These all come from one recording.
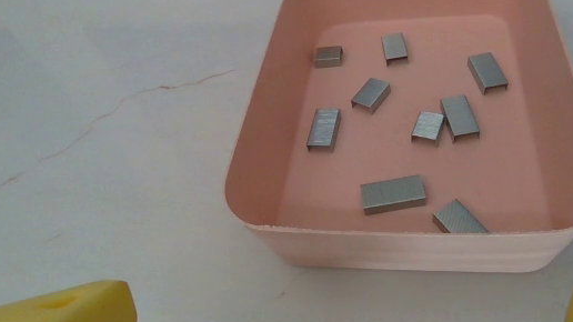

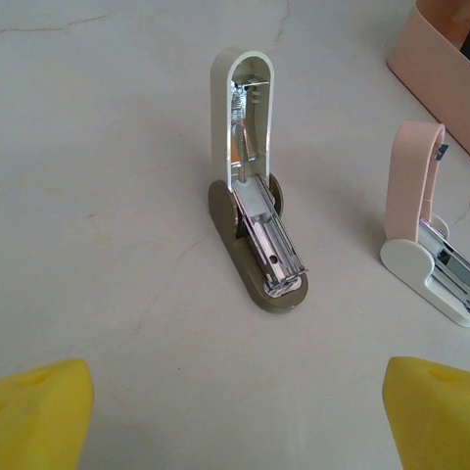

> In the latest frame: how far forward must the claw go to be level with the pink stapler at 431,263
Roughly 90mm.
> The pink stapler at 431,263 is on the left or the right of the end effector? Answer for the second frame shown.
My answer: right.
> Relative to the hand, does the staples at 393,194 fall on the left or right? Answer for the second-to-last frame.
I'd say right.
